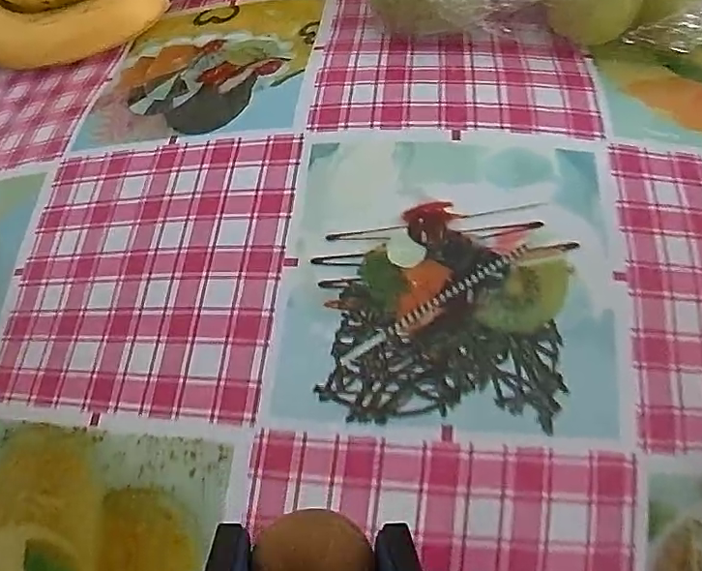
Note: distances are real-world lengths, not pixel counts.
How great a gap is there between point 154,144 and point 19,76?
0.539 feet

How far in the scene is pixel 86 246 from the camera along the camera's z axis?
0.796ft

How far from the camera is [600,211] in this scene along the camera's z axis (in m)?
0.213

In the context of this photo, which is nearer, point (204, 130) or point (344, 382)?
point (344, 382)

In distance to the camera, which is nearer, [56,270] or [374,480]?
[374,480]

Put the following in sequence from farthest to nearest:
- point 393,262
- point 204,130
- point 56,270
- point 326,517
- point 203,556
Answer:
1. point 204,130
2. point 56,270
3. point 393,262
4. point 203,556
5. point 326,517

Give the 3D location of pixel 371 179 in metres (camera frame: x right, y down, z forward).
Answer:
(0.008, -0.042, 0.234)

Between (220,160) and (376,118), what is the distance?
69 mm

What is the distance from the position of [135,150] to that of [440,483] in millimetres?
202

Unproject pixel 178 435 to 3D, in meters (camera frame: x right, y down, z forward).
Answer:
(-0.059, 0.051, 0.194)

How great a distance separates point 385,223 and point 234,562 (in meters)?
0.149

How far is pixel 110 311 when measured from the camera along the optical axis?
0.225 meters

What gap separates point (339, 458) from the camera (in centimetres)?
18.2

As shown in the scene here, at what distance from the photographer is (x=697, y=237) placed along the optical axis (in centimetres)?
20.2

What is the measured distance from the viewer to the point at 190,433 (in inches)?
7.62

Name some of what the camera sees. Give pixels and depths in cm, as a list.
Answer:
- kiwi [311,569]: 10.4 cm
- desk [164,267]: 22.9 cm

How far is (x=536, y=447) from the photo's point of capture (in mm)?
174

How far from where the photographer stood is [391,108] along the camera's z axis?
0.250 meters
